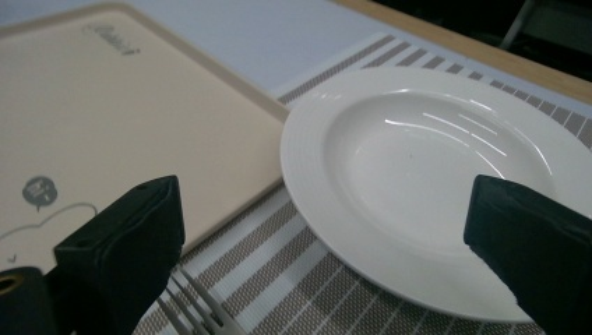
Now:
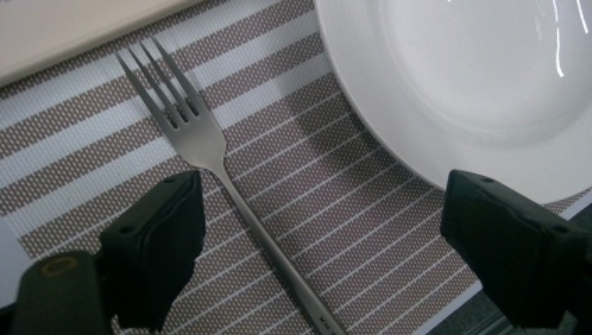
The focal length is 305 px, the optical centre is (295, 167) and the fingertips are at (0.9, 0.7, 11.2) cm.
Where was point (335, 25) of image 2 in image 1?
[315, 212]
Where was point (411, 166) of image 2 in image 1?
[426, 303]
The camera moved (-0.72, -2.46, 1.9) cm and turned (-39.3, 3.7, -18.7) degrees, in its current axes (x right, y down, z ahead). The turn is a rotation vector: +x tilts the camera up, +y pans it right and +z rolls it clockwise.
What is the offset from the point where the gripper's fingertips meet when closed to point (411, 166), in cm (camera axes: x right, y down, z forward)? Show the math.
Same point in image 1: (426, 303)
Lens distortion: small
Without the rotation = (426, 303) rotated by (39.3, -3.7, 18.7) degrees = (381, 115)
Disparity in y = 115 - 166 = -51 px
Pixels from centre = 115 - 167 = -52 px
Depth = (focal length * move down - pixels from centre * move ahead) / disparity = (305 * (-2.46) - (-52) * 1.9) / (-51) = (-750.3 - (-98.8)) / (-51) = -651.5 / (-51) = 12.8 cm
Right of the camera = (x - centre x) * depth / focal length = (411 - 295) * 12.8 / 305 = 4.9 cm
Down from the camera = (y - centre y) * depth / focal length = (166 - 167) * 12.8 / 305 = 0.0 cm
Offset = (right, down, depth) - fingertips = (4.9, 0.0, 12.8) - (0.9, 0.7, 11.2) = (4.0, -0.7, 1.6) cm
If I closed now, would that point be between the fingertips? no
